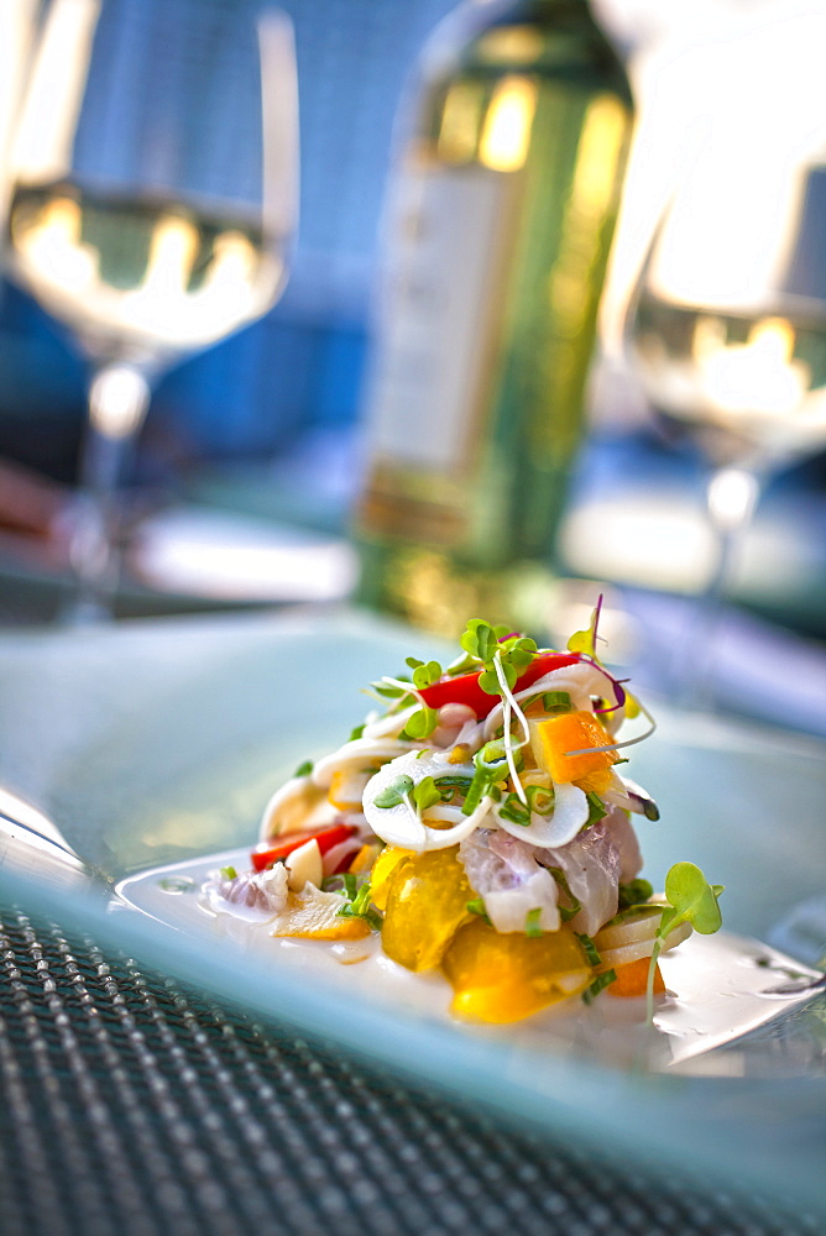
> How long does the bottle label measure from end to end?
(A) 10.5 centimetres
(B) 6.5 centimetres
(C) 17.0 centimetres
A
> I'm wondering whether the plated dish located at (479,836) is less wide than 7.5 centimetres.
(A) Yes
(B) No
B
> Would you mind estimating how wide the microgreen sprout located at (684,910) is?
1.1 centimetres
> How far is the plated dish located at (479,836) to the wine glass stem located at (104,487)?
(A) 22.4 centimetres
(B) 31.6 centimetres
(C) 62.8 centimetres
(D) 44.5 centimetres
B
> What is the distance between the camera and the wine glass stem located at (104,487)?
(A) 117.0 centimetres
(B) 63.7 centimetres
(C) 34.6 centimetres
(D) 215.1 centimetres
B
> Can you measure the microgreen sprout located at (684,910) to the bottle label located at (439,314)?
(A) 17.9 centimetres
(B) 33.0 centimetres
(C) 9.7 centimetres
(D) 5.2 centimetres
B
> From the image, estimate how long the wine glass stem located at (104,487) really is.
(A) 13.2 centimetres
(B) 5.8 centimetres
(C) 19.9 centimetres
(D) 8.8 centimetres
D
